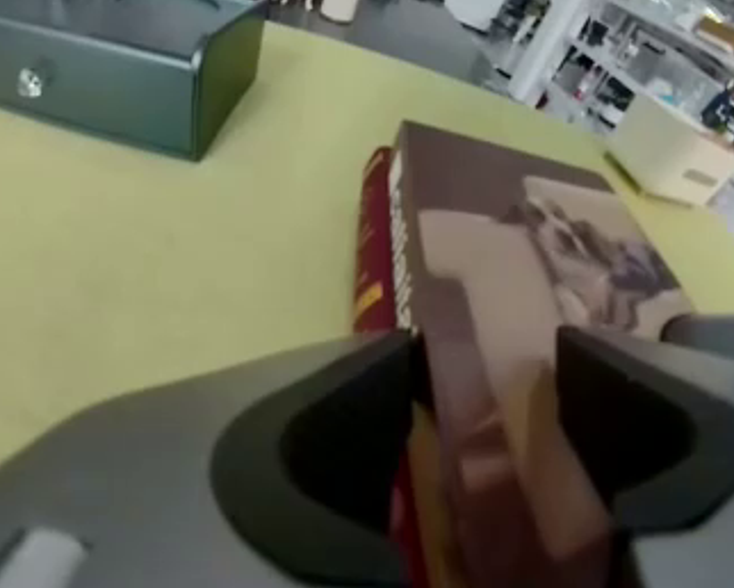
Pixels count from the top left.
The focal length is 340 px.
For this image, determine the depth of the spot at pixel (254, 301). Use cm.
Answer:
The camera is 18.9 cm from the spot at pixel (254, 301).
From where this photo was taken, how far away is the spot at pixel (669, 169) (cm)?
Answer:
I'd estimate 32.8 cm.
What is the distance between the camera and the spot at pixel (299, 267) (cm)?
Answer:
Around 20.7 cm.
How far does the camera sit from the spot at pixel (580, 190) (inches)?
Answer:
About 7.0 in from the camera.
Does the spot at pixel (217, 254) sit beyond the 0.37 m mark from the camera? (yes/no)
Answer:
no
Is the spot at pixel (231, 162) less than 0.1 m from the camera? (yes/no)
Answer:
no
